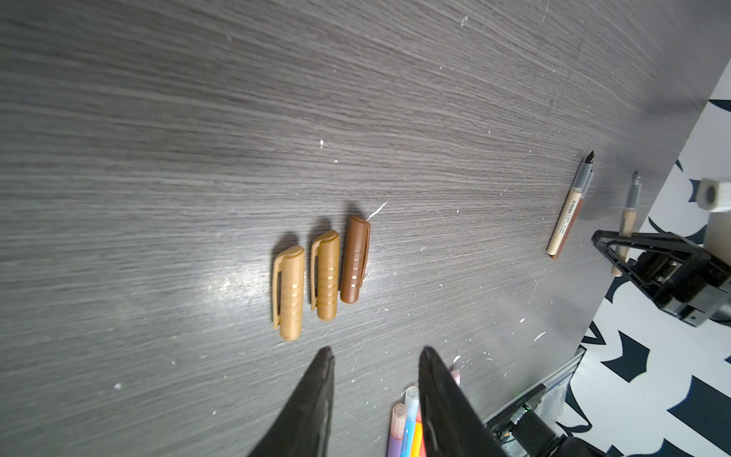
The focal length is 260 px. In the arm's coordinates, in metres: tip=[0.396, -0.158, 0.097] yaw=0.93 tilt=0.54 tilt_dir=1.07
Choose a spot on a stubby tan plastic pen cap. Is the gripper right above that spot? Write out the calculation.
Stubby tan plastic pen cap: at (288, 275)
Spot straight below the gripper: (308, 265)
Offset right in the picture ≈ -0.013 m
Offset up in the picture ≈ 0.001 m
Picture right, in the arm's axes = (cos(yaw), sin(yaw)) = (cos(0.93), sin(0.93)) = (0.598, 0.802)
Picture up, in the arm's axes = (-sin(yaw), cos(yaw)) = (-0.802, 0.598)
Move = offset right × picture right + offset up × picture up = -0.013 × (0.598, 0.802) + 0.001 × (-0.802, 0.598) = (-0.009, -0.010) m
New position = tip + move = (0.396, -0.158) + (-0.009, -0.010) = (0.387, -0.168) m
Length of the move = √((-0.009)² + (-0.010)²) = 0.013 m
Lined up (within 0.02 m)? 0.013 < 0.02, so yes
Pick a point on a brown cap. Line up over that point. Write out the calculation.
Brown cap: at (326, 245)
Spot straight below the gripper: (308, 265)
Offset right in the picture ≈ 0.010 m
Offset up in the picture ≈ 0.013 m
Picture right, in the arm's axes = (cos(yaw), sin(yaw)) = (cos(0.93), sin(0.93)) = (0.598, 0.802)
Picture up, in the arm's axes = (-sin(yaw), cos(yaw)) = (-0.802, 0.598)
Move = offset right × picture right + offset up × picture up = 0.010 × (0.598, 0.802) + 0.013 × (-0.802, 0.598) = (-0.004, 0.016) m
New position = tip + move = (0.396, -0.158) + (-0.004, 0.016) = (0.392, -0.142) m
Length of the move = √((-0.004)² + 0.016²) = 0.016 m
Lined up already (within 0.02 m)? 0.016 < 0.02, so yes
